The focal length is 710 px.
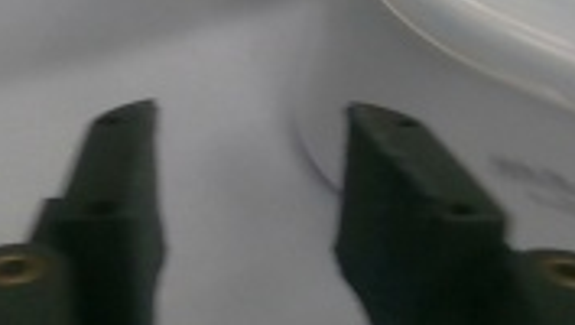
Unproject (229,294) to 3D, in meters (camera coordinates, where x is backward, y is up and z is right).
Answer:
(-0.139, -0.026, -0.012)

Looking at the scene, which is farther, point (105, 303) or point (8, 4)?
point (8, 4)

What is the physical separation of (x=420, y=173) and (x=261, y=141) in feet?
0.25

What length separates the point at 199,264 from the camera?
5.53 inches

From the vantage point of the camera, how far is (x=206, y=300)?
13.7cm

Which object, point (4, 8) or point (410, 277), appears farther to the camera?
point (4, 8)

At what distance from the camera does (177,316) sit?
13.3 cm

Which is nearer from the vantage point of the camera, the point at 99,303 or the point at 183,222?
the point at 99,303

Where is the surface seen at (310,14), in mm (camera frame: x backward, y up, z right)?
(-189, 39, 5)

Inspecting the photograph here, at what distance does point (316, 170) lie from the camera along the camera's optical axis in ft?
0.53

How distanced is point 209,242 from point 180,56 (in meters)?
0.05

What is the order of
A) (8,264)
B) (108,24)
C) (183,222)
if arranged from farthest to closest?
(108,24), (183,222), (8,264)

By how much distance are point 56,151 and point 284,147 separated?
0.166 feet

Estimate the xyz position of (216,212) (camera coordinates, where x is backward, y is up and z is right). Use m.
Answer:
(-0.148, -0.011, -0.015)

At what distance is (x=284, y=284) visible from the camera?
143 mm

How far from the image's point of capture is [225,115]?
16.3 cm

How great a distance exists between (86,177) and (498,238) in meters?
0.05

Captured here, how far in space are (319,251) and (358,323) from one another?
0.02m

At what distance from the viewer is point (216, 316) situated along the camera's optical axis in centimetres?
13.5

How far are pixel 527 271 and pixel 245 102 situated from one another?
101mm

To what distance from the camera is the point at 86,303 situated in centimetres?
7.8

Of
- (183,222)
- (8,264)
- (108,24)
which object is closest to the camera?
(8,264)

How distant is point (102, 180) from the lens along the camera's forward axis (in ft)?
0.28
